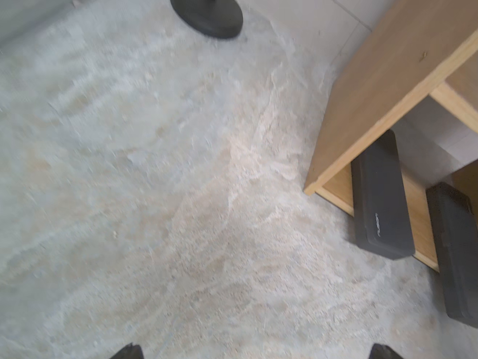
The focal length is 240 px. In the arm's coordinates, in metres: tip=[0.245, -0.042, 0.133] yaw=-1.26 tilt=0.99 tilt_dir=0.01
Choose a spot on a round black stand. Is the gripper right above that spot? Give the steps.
Round black stand: at (205, 6)
Going straight down, the gripper lands at: (194, 347)
Offset right in the image ≈ -0.033 m (measured parallel to the ground, though from here the point appears right of the landing spot)
Offset up in the image ≈ 0.413 m
Image right, in the arm's axes = (cos(yaw), sin(yaw)) = (cos(-1.26), sin(-1.26)) = (0.306, -0.952)
Image up, in the arm's axes = (-sin(yaw), cos(yaw)) = (0.952, 0.306)
Move = offset right × image right + offset up × image up = -0.033 × (0.306, -0.952) + 0.413 × (0.952, 0.306) = (0.383, 0.158) m
Target = tip + move = (0.245, -0.042) + (0.383, 0.158) = (0.628, 0.116) m
Length of the move = √(0.383² + 0.158²) = 0.414 m
Lined up (within 0.02 m)? 0.414 ≥ 0.02, so no
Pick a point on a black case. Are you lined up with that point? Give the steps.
Black case: at (382, 220)
Going straight down, the gripper lands at: (194, 347)
Offset right in the image ≈ 0.198 m
Offset up in the image ≈ 0.125 m
Image right, in the arm's axes = (cos(yaw), sin(yaw)) = (cos(-1.26), sin(-1.26)) = (0.306, -0.952)
Image up, in the arm's axes = (-sin(yaw), cos(yaw)) = (0.952, 0.306)
Move = offset right × image right + offset up × image up = 0.198 × (0.306, -0.952) + 0.125 × (0.952, 0.306) = (0.180, -0.150) m
Target = tip + move = (0.245, -0.042) + (0.180, -0.150) = (0.425, -0.192) m
Length of the move = √(0.180² + (-0.150)²) = 0.234 m
Lined up (within 0.02 m)? 0.234 ≥ 0.02, so no
